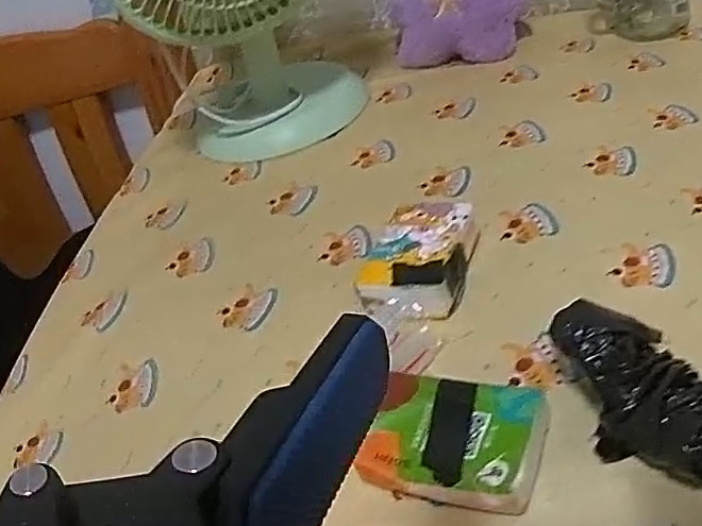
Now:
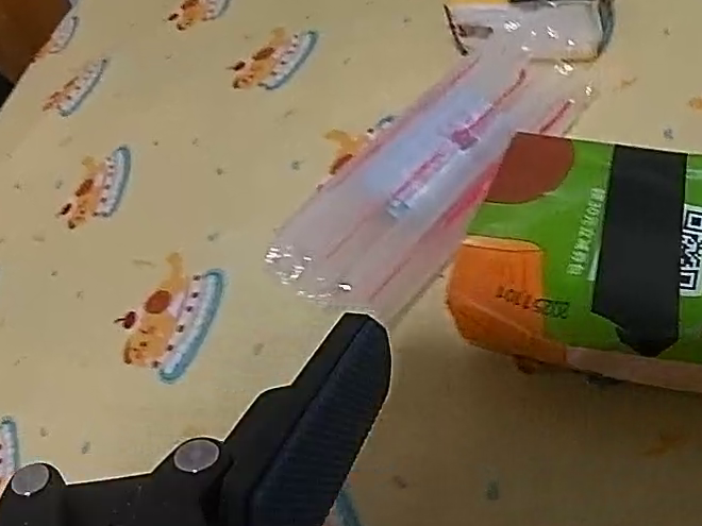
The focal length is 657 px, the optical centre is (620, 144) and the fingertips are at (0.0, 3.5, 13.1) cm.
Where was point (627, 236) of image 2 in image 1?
[442, 428]
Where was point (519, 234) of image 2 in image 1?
[388, 426]
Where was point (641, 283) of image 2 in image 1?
[446, 452]
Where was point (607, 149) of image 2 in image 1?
[436, 381]
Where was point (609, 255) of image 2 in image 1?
[432, 438]
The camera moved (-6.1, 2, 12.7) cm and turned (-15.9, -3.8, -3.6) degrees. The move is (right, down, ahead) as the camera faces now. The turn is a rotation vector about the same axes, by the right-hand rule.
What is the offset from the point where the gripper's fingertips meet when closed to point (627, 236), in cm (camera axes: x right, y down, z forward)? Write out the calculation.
In image 1: (442, 428)
Lens distortion: too large to triangulate
Depth ≈ 13.9 cm
Right of the camera = (x - centre x) · depth / focal length = (627 - 620) · 13.9 / 657 = 0.1 cm
Down from the camera = (y - centre y) · depth / focal length = (236 - 144) · 13.9 / 657 = 1.9 cm
From the fingertips = (right, down, depth) - fingertips = (0.1, 1.9, 13.9) - (0.0, 3.5, 13.1) = (0.1, -1.6, 0.8) cm
Would closing now pinch that exact spot? maybe
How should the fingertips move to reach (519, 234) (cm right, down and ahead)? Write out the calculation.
In image 1: (388, 426)
Lens distortion: too large to triangulate
Depth ≈ 14.0 cm
Right of the camera = (x - centre x) · depth / focal length = (519 - 620) · 14.0 / 657 = -2.2 cm
Down from the camera = (y - centre y) · depth / focal length = (234 - 144) · 14.0 / 657 = 1.9 cm
From the fingertips = (right, down, depth) - fingertips = (-2.2, 1.9, 14.0) - (0.0, 3.5, 13.1) = (-2.2, -1.6, 0.9) cm
Would closing now pinch that exact spot? maybe
